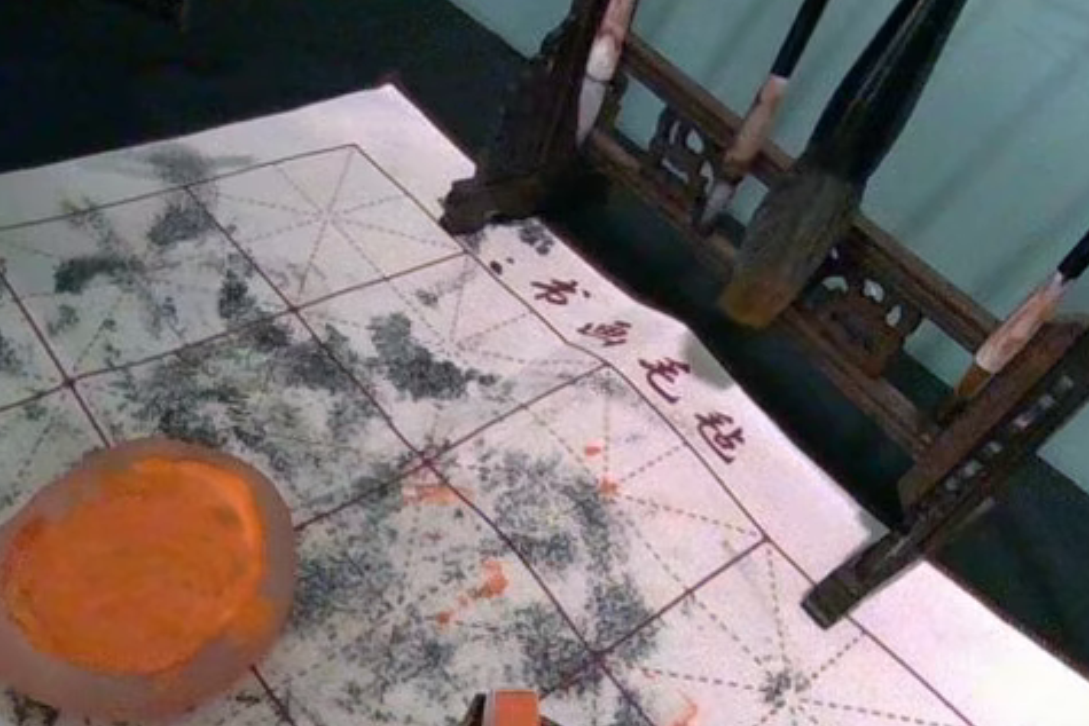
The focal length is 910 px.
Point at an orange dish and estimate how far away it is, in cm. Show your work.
Location: (134, 589)
Edge pixels: (5, 682), (272, 488)
Apparent size = sqrt((272 - 5)^2 + (682 - 488)^2) = 330 px
Physical size: about 10.1 cm
Depth = focal length * physical size / apparent size = 910 * 10.1 / 330 = 27.9 cm
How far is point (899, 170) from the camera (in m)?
0.43
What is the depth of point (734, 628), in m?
0.33
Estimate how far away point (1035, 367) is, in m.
0.29
